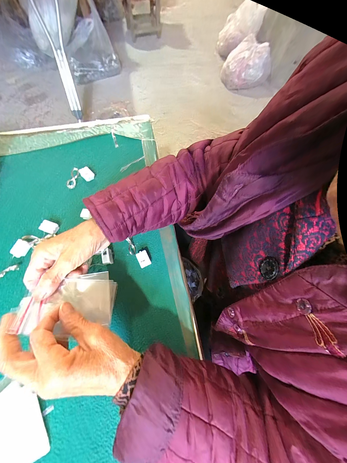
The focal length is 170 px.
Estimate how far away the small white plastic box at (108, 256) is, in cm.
29.4
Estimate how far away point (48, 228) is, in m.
0.303
